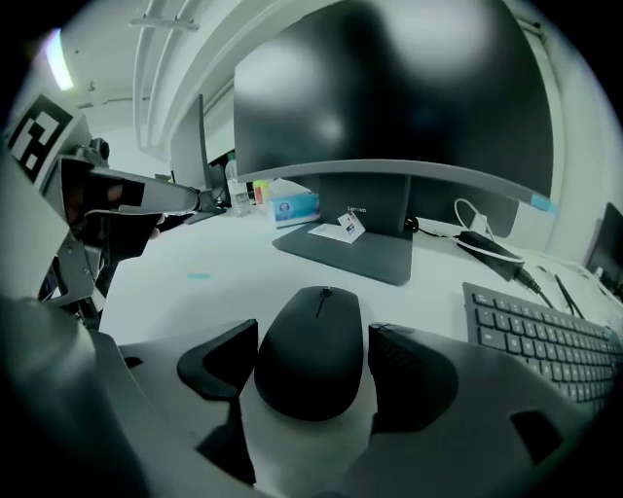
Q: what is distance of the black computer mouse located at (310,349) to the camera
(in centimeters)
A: around 8.3 cm
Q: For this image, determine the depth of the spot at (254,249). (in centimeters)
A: around 24.9 cm
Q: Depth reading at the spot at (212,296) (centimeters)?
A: around 14.9 cm
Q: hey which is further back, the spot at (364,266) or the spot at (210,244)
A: the spot at (210,244)
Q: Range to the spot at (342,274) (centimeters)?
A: around 17.3 cm
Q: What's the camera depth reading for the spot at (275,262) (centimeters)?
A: around 20.9 cm
